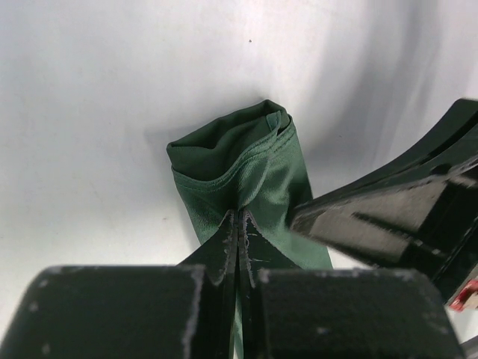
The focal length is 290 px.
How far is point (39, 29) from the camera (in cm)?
10.6
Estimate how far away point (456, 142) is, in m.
0.150
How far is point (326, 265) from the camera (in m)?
0.204
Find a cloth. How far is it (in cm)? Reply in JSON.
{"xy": [240, 162], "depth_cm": 14.0}
